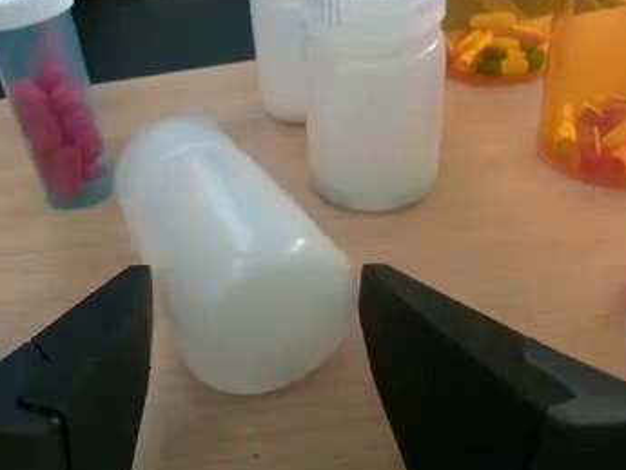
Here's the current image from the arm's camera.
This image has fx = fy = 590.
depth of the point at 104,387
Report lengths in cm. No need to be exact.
7 cm
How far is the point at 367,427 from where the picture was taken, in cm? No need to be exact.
11 cm
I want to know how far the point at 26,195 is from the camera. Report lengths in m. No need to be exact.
0.17 m
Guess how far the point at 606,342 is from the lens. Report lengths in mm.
121 mm
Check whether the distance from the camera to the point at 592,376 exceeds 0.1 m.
no
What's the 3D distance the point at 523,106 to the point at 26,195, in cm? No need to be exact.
16 cm
